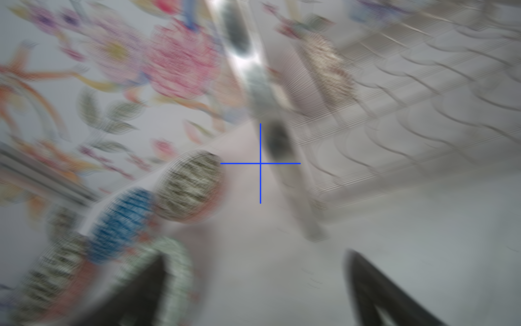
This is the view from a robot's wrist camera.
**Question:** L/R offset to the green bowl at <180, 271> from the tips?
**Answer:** Left by 0.103 m.

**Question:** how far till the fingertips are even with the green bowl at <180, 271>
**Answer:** 0.097 m.

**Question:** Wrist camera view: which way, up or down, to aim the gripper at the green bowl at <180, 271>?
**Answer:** Down.

